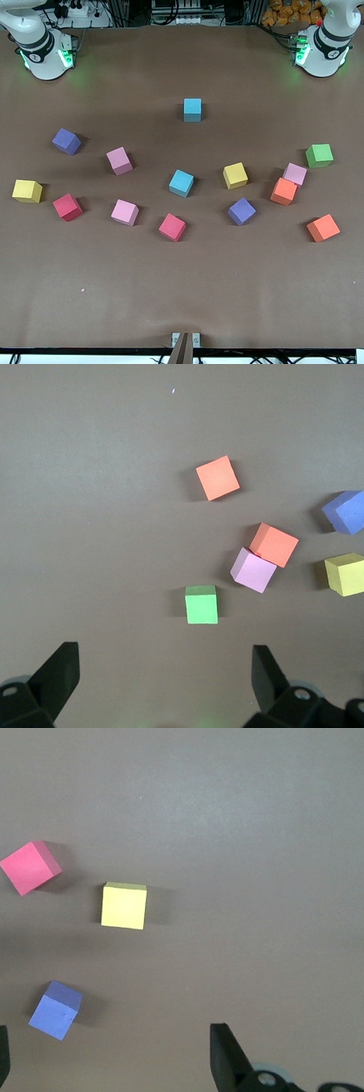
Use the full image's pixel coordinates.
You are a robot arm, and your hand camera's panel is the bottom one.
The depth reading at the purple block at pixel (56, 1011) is 21 in.
